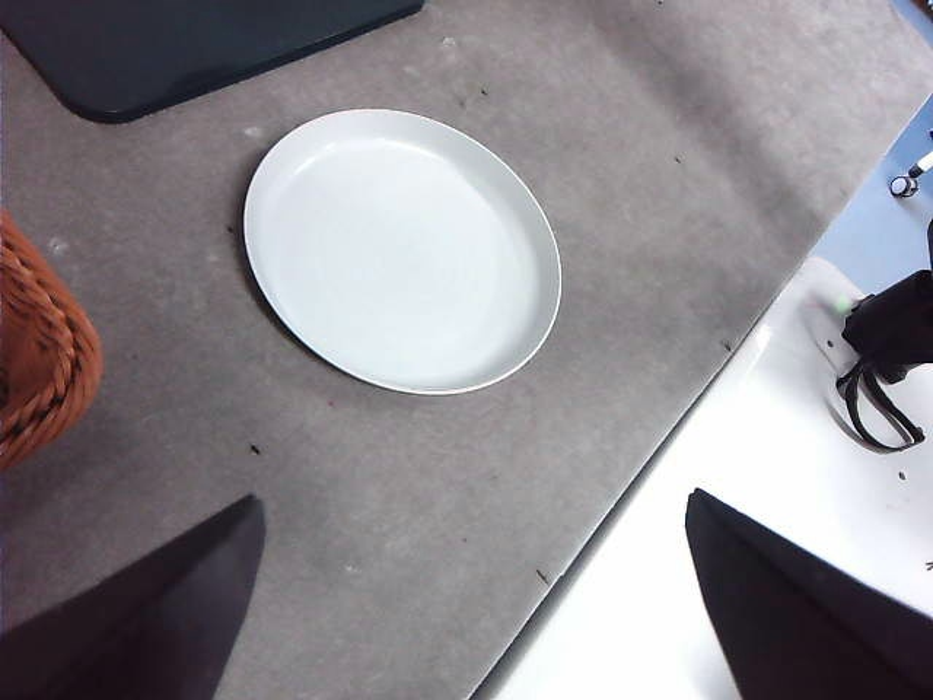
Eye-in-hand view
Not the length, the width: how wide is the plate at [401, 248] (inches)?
7.4 in
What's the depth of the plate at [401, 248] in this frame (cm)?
39.2 cm
